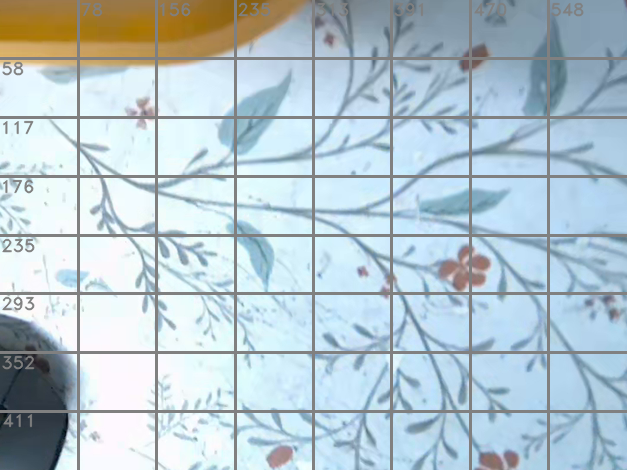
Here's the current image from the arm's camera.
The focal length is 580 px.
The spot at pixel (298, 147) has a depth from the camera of 21.7 centimeters.
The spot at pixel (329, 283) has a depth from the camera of 23.1 centimeters.
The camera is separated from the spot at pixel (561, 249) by 24.6 centimeters.
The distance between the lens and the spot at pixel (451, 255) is 23.8 centimeters.
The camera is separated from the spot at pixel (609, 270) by 25.2 centimeters.
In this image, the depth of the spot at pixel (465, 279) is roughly 24.2 centimeters.
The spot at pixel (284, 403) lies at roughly 23.8 centimeters from the camera.
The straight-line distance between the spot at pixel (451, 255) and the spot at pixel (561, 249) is 3.7 centimeters.
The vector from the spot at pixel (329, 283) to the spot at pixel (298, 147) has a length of 4.9 centimeters.
